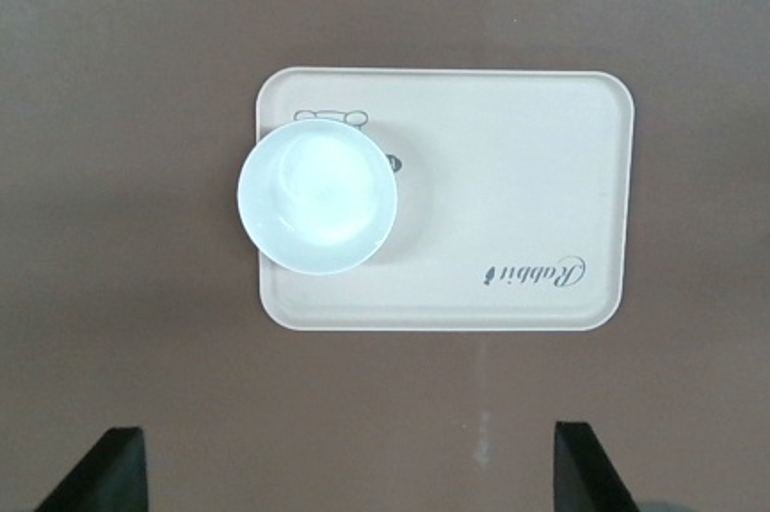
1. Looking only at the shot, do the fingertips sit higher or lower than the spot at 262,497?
higher
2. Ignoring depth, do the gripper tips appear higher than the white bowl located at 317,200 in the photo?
no
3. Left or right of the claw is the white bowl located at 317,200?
left
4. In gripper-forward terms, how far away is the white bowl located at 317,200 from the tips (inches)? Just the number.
15.4
